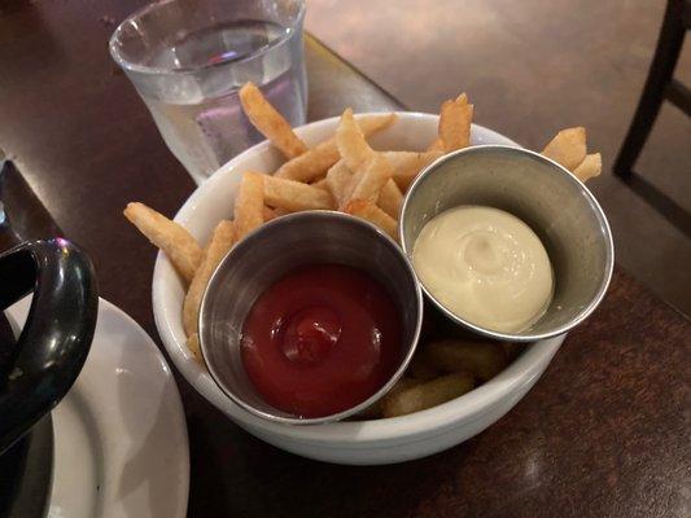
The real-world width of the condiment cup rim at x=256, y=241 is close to 6.7cm.
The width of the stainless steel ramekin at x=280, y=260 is 6.4cm.
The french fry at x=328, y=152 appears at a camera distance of 30.8cm.
